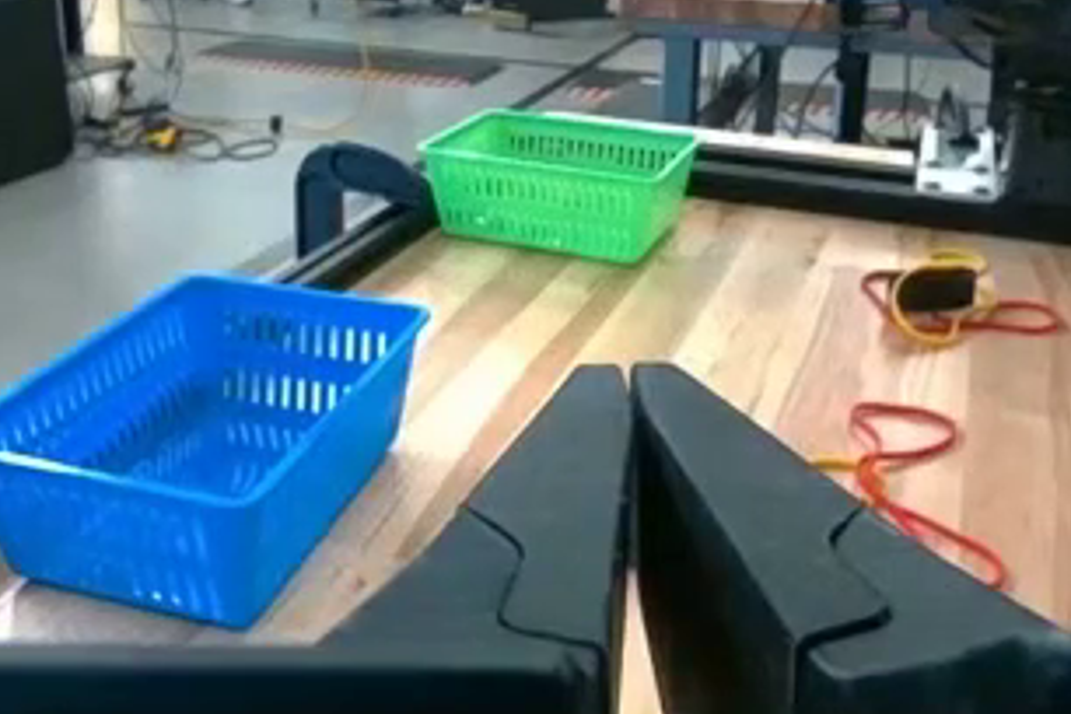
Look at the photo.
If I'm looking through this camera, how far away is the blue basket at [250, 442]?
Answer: That's 465 mm.
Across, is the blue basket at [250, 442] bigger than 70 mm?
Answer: yes
